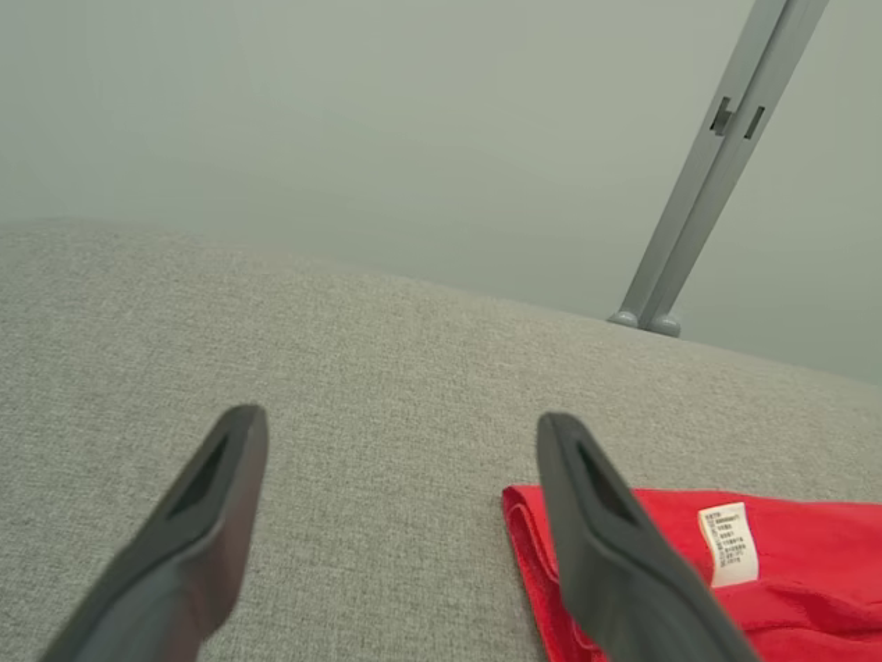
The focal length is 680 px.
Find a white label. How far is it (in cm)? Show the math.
Position in the image: (724, 525)
Edges: (722, 506), (736, 583)
Size in pixels = √((736 - 722)² + (583 - 506)²) = 78 px
Real size ≈ 3.5 cm
Depth = focal length × real size / size in pixels = 680 × 3.5 / 78 = 30.5 cm
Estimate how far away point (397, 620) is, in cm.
25.1
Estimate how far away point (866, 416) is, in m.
0.454
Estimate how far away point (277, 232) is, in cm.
78.7
